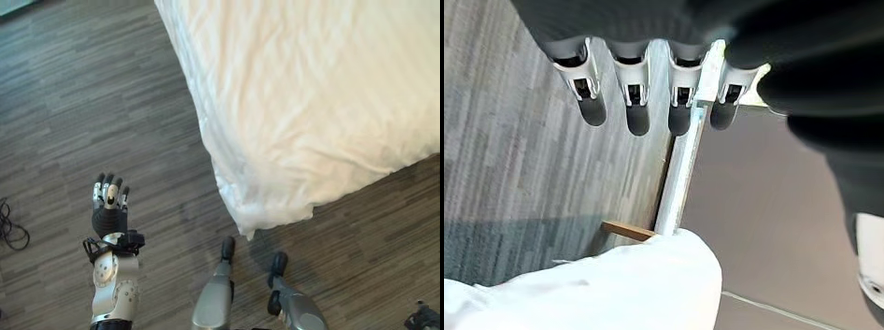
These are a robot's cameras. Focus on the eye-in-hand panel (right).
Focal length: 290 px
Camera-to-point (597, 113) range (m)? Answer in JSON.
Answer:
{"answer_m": 0.163}
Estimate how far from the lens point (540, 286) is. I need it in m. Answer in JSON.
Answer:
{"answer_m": 0.428}
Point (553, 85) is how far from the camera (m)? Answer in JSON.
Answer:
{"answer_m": 0.913}
